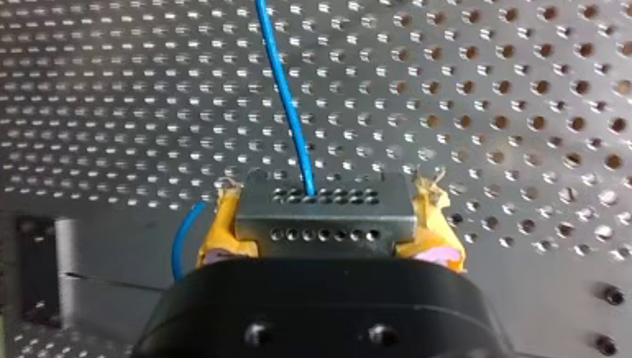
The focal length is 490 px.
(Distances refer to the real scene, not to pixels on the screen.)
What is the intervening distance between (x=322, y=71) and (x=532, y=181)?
146 millimetres

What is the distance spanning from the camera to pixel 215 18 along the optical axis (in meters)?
0.34

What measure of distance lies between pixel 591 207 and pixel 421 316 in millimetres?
240

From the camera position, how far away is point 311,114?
33.0 cm

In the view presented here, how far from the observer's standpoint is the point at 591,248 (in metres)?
0.27

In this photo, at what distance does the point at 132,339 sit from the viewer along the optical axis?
1.354 ft

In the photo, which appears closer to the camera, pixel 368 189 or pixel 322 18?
pixel 368 189

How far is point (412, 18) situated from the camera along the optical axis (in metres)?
0.29

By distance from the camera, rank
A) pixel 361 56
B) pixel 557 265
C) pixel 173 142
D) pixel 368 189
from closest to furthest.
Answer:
pixel 368 189 < pixel 557 265 < pixel 361 56 < pixel 173 142

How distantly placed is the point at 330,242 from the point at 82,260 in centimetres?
37.0

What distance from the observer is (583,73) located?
0.869 feet

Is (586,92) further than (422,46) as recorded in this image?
No

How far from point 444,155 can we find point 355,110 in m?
0.06

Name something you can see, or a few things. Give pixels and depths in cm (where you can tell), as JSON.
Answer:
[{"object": "blue cable", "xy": [284, 81]}, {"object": "grey metal connector", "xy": [322, 211], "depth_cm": 11.8}]

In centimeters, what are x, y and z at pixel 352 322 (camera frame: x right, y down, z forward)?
(0.5, 2.2, 7.4)

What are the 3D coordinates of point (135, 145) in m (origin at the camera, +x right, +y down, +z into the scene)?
(-0.141, -0.026, 0.387)

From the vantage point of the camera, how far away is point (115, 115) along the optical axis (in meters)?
0.39

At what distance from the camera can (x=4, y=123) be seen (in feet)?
1.44
